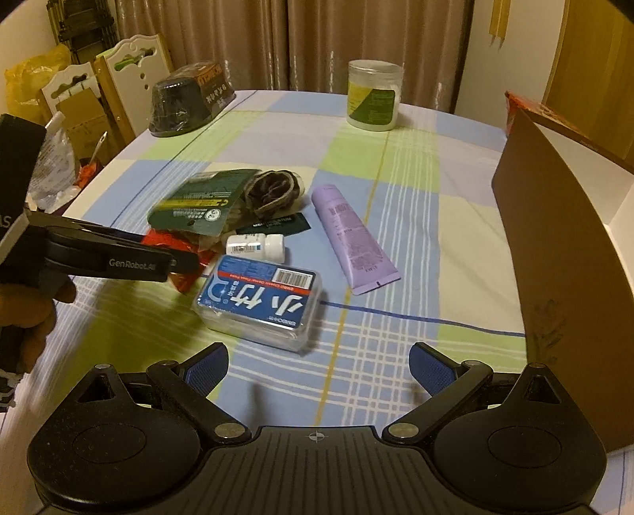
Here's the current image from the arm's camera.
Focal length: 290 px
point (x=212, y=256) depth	25.1 centimetres.
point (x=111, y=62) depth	62.6 centimetres.
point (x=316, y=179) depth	32.8 centimetres.
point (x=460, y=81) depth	101.1 centimetres.
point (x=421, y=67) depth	103.8 centimetres.
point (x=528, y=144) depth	22.2 centimetres.
